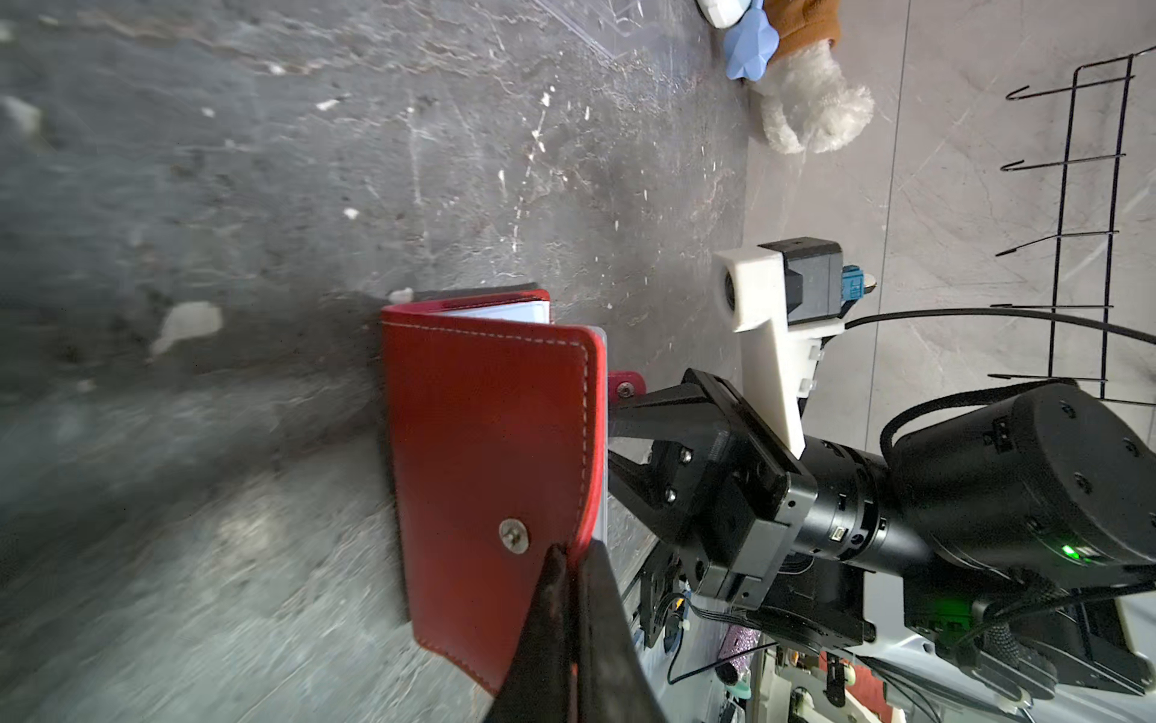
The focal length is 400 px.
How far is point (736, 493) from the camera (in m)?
0.177
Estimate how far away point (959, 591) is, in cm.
19.8
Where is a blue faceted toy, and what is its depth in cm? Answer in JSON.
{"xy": [752, 38], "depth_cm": 36.4}
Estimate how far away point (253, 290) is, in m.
0.096
